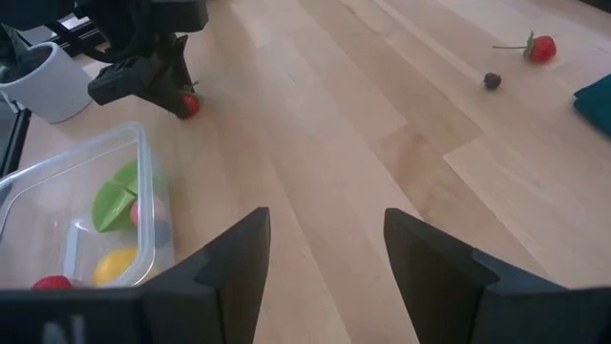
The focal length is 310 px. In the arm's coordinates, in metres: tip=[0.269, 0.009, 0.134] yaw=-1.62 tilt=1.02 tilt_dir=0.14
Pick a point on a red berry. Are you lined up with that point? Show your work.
Red berry: pixel (541, 47)
Where the gripper would land if it went straight down: (376, 312)
Offset right in the picture: about 0.192 m
Offset up in the picture: about 0.227 m
Picture right, in the arm's axes = (cos(yaw), sin(yaw)) = (cos(-1.62), sin(-1.62)) = (-0.049, -0.999)
Picture up, in the arm's axes = (-sin(yaw), cos(yaw)) = (0.999, -0.049)
Move = offset right * picture right + offset up * picture up = 0.192 * (-0.049, -0.999) + 0.227 * (0.999, -0.049) = (0.217, -0.203) m
Goal = tip + move = (0.269, 0.009) + (0.217, -0.203) = (0.486, -0.194) m
Length of the move = sqrt(0.217^2 + (-0.203)^2) = 0.297 m
Lined up (within 0.02 m)? 0.297 >= 0.02, so no
